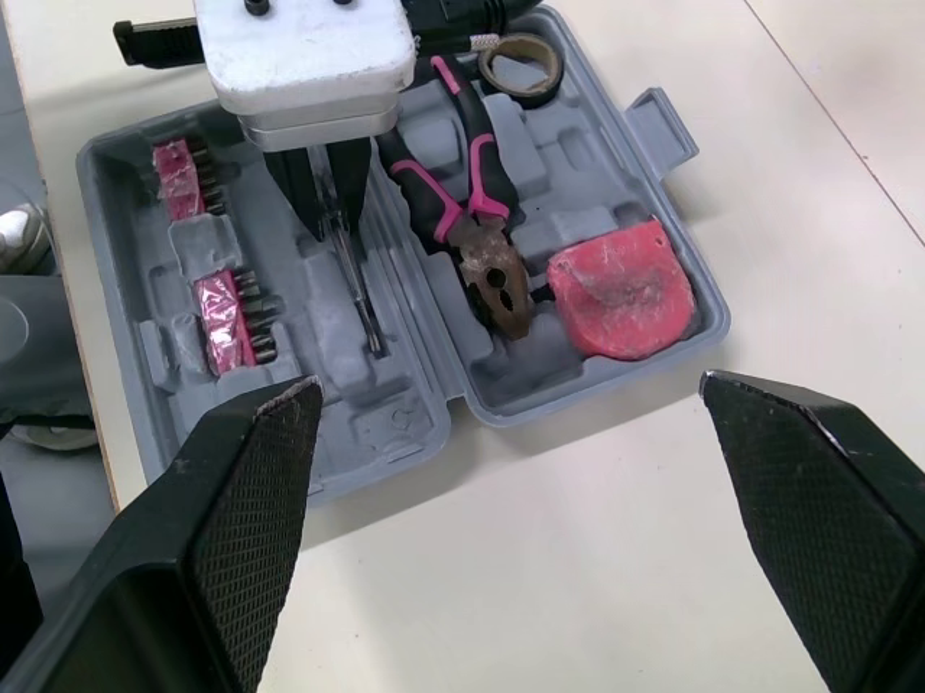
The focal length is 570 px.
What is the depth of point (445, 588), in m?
0.222
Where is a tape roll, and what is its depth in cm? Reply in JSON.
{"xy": [523, 65], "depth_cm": 29.3}
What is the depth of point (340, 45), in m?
0.139
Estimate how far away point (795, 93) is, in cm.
29.6
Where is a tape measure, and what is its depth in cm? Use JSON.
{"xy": [623, 289], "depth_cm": 24.1}
